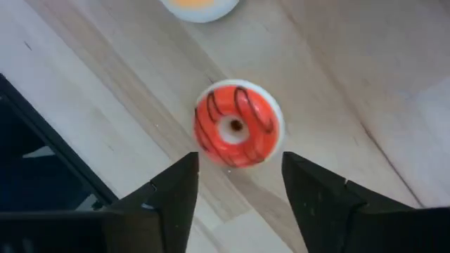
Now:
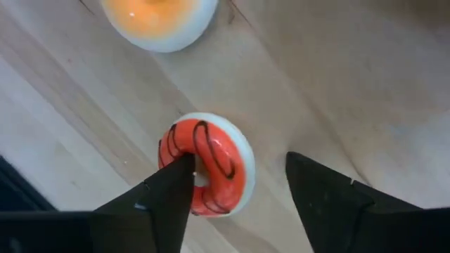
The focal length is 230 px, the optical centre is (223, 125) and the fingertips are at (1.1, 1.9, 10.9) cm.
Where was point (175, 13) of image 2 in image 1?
out of view
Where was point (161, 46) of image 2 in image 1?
[197, 16]
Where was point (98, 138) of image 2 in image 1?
[132, 103]
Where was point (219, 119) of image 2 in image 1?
[253, 85]
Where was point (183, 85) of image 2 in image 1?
[214, 54]
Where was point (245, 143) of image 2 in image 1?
[276, 106]
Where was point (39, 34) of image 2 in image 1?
[88, 9]
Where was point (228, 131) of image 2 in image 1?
[264, 95]
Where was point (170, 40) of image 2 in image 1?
[206, 11]
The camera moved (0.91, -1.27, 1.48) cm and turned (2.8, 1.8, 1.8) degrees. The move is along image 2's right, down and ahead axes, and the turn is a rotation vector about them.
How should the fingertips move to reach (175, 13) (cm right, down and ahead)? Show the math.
In image 1: out of view, so can't triangulate
Depth by eye: about 8.3 cm
Right of the camera = (x - centre x) * depth / focal length = (175 - 223) * 8.3 / 230 = -1.7 cm
Down from the camera = (y - centre y) * depth / focal length = (13 - 125) * 8.3 / 230 = -4.0 cm
Offset = (right, down, depth) - fingertips = (-1.7, -4.0, 8.3) - (1.1, 1.9, 10.9) = (-2.8, -5.9, -2.6) cm
Would the fingertips close on that exact spot? no
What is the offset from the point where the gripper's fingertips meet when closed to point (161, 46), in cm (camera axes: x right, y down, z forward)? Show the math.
In image 1: (197, 16)
Lens distortion: small
Without the rotation = (197, 16) rotated by (-2.8, -1.8, -1.8) degrees = (187, 30)
Disparity in x = 187 - 161 = 26 px
Pixels from centre = 187 - 223 = -36 px
Depth = (focal length * move right - pixels from centre * move ahead) / disparity = (230 * 0.91 - (-36) * 1.48) / 26 = (209.3 - (-53.28)) / 26 = 262.58 / 26 = 10.1 cm
Right of the camera = (x - centre x) * depth / focal length = (161 - 223) * 10.1 / 230 = -2.7 cm
Down from the camera = (y - centre y) * depth / focal length = (46 - 125) * 10.1 / 230 = -3.5 cm
Offset = (right, down, depth) - fingertips = (-2.7, -3.5, 10.1) - (1.1, 1.9, 10.9) = (-3.8, -5.4, -0.8) cm
Would the fingertips close on that exact spot? no
